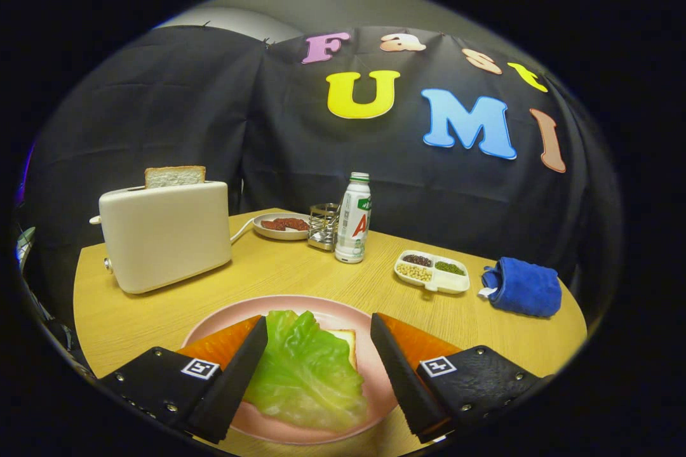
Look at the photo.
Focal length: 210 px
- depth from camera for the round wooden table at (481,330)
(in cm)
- 20.3 centimeters.
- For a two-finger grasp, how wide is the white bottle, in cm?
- 6.0 centimeters.
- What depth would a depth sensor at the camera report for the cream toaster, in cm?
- 24.4 centimeters.
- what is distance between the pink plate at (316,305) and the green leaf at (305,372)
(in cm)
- 11.9 centimeters.
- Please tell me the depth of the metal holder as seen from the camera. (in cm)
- 47.6 centimeters.
